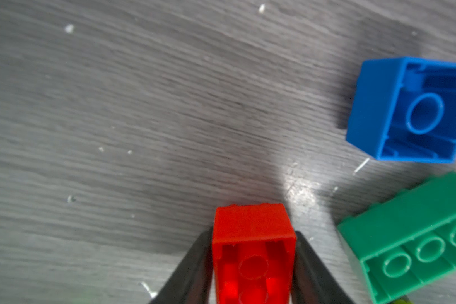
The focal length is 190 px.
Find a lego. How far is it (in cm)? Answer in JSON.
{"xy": [416, 98], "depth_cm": 6.3}
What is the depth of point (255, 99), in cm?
7.7
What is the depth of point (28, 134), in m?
0.07
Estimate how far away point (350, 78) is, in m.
0.08
